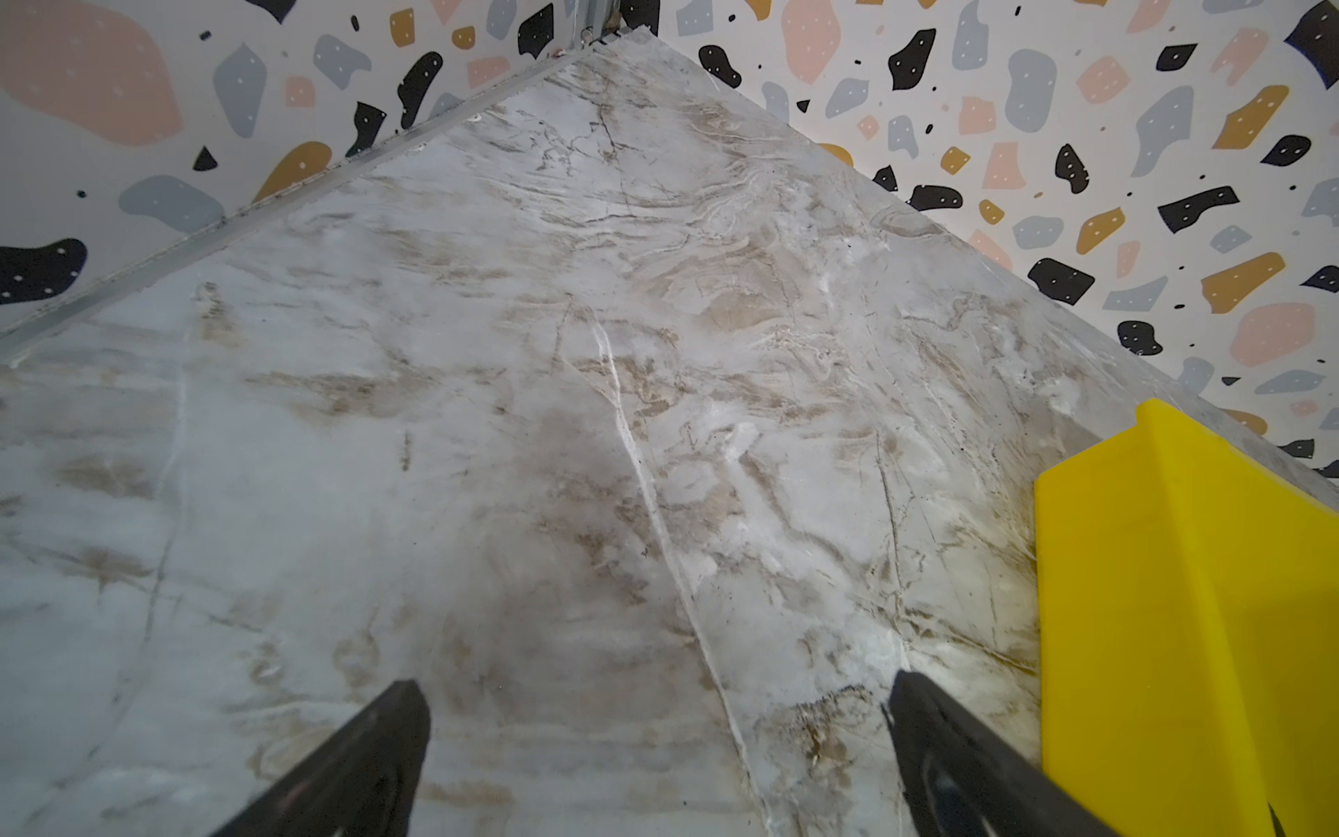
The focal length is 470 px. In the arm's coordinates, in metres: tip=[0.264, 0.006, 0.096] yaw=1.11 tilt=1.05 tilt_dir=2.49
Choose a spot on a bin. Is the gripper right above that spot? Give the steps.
Bin: at (1174, 616)
Going straight down, the gripper lands at: (579, 729)
Gap right in the image: about 0.229 m
Gap up in the image: about 0.036 m
Image right, in the arm's axes = (cos(yaw), sin(yaw)) = (cos(1.11), sin(1.11)) = (0.445, 0.896)
Image up, in the arm's axes = (-sin(yaw), cos(yaw)) = (-0.896, 0.445)
Move = gap right * image right + gap up * image up = 0.229 * (0.445, 0.896) + 0.036 * (-0.896, 0.445) = (0.070, 0.221) m
Goal = tip + move = (0.264, 0.006) + (0.070, 0.221) = (0.334, 0.227) m
Length of the move = sqrt(0.070^2 + 0.221^2) = 0.232 m
Lined up (within 0.02 m)? 0.232 >= 0.02, so no
